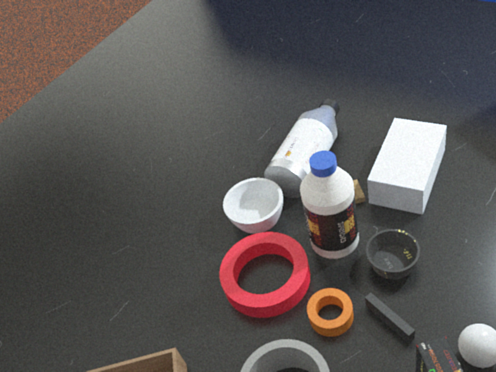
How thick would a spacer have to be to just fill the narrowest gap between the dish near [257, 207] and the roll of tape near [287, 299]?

1.0 centimetres

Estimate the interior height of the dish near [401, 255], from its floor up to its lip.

2.3 centimetres

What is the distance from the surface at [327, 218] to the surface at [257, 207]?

15.4 centimetres

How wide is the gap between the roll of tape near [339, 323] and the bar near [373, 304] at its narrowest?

1.6 centimetres

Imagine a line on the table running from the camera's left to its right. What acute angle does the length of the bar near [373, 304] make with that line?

53°

